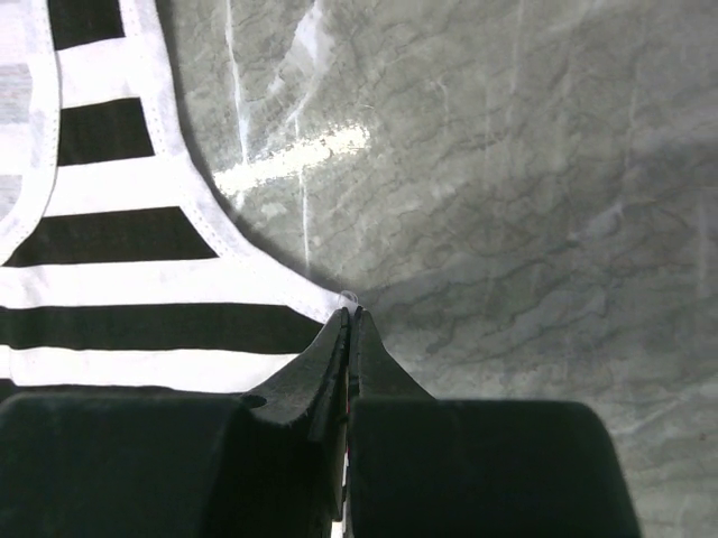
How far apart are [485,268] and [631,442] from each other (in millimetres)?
80

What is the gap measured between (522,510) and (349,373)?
7.0 cm

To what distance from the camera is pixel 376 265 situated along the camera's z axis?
151 millimetres

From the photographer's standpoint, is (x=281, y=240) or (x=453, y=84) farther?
(x=281, y=240)

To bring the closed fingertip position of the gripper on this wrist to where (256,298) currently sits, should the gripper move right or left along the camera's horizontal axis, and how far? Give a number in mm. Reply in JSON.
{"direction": "left", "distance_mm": 36}

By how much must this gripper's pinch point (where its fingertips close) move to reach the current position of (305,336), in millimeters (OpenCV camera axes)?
(-17, 7, 12)

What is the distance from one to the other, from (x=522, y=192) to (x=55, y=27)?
0.164 meters

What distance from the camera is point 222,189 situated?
6.10 inches

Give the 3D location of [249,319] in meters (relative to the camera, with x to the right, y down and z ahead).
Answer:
(-0.044, 0.020, 0.164)

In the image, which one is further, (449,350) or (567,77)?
(449,350)

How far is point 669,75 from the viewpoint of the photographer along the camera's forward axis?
0.117 metres

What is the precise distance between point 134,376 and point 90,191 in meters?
0.078

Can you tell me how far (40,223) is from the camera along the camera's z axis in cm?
17.2

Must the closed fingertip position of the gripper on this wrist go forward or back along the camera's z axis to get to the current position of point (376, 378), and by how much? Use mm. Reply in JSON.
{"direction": "back", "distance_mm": 62}

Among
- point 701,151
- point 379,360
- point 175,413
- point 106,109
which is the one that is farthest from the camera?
point 106,109

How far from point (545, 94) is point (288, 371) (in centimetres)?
10.3

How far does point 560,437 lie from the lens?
32 mm

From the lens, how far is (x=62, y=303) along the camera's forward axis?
0.181 metres

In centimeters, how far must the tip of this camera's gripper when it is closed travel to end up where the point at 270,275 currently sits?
3.4

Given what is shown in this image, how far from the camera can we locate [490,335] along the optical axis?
150 millimetres

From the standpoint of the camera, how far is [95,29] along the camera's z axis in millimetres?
145

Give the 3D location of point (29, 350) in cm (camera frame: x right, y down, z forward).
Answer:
(-14.9, 3.7, 19.2)

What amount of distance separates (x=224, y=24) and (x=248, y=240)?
0.230ft

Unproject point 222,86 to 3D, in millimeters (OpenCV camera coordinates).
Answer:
(-48, -59, 144)

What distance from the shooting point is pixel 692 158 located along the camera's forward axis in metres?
0.121

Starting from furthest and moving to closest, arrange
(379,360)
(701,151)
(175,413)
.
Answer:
(701,151), (379,360), (175,413)
